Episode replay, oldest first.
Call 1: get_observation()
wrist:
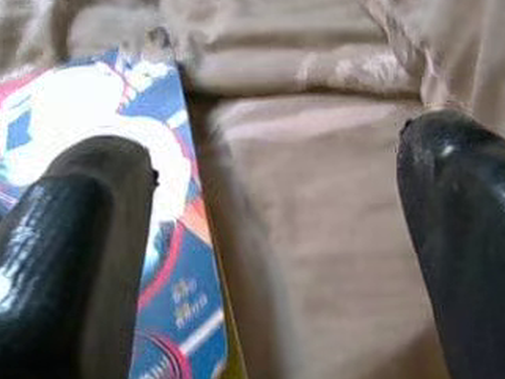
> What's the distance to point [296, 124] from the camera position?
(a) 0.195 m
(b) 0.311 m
b
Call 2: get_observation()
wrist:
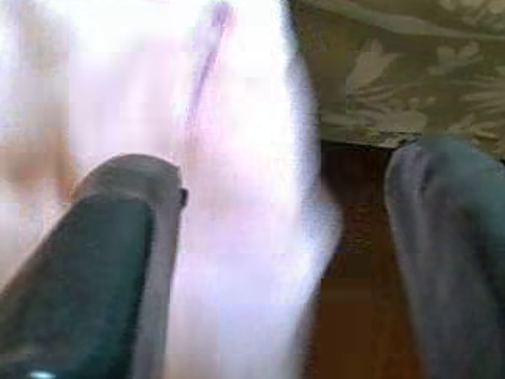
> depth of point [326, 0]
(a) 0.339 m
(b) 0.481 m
a
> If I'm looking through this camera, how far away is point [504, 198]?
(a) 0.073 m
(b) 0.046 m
a
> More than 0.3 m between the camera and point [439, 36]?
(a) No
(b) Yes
b
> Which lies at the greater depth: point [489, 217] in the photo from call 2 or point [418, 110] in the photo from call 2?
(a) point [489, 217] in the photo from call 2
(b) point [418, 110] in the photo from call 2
b
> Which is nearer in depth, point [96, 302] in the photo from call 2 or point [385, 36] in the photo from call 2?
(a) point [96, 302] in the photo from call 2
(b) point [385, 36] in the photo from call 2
a
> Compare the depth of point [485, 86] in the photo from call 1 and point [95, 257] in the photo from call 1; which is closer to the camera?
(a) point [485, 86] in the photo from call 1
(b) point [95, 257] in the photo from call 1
b
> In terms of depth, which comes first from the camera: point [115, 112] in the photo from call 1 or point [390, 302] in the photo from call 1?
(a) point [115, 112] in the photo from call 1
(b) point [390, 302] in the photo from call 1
b
